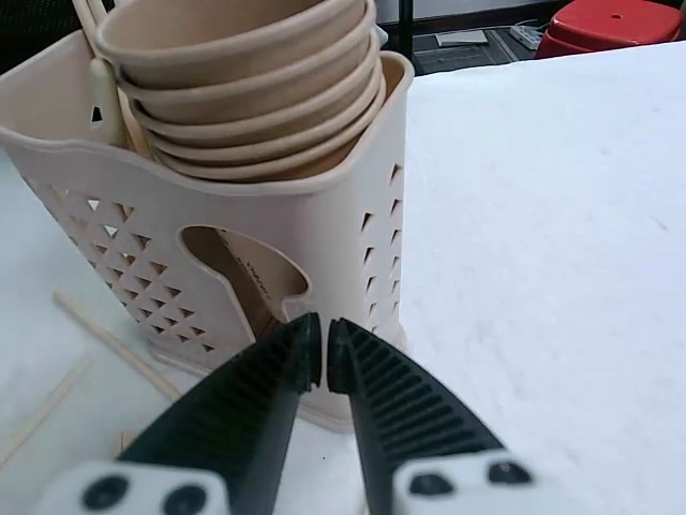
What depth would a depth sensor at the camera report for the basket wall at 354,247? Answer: 0.150 metres
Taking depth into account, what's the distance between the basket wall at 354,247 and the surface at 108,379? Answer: 0.204 metres
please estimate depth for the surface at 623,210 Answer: 0.319 metres
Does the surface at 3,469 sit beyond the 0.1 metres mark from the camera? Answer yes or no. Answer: yes
